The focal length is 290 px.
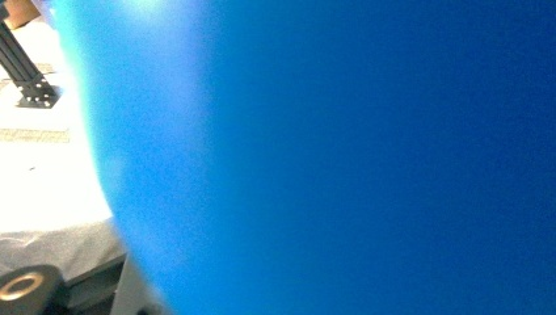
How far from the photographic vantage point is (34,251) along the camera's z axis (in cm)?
36.3

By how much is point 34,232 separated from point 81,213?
0.763 metres

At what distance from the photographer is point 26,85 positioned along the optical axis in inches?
54.59

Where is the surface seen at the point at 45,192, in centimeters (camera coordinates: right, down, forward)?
(-90.2, 13.6, 109.8)

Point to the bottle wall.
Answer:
(341, 158)

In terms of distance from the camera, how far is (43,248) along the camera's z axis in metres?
0.369

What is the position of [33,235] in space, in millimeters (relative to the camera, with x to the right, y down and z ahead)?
(-327, 105, 379)

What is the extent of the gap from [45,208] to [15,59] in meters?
0.752

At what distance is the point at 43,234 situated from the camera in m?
0.384

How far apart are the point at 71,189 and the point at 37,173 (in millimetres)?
196

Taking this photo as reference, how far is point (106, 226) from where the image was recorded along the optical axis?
1.380ft

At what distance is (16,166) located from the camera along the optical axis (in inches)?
46.76

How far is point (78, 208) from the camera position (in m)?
1.049

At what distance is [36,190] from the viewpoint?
1100mm
